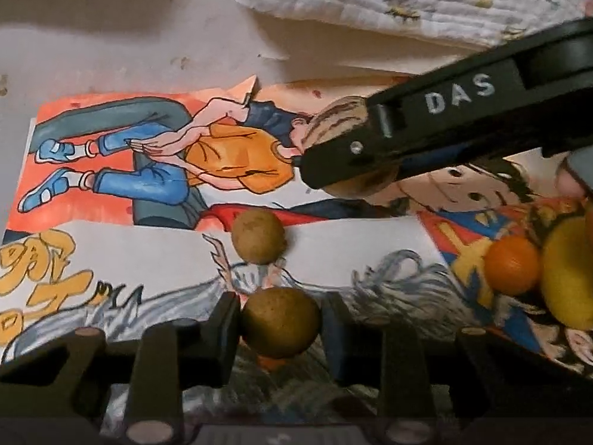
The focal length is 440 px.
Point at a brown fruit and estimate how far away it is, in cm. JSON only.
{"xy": [280, 322], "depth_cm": 13.2}
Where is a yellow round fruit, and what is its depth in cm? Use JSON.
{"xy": [581, 295], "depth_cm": 18.0}
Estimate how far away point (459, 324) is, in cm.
20.0
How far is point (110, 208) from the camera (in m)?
0.229
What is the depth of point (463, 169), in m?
0.315
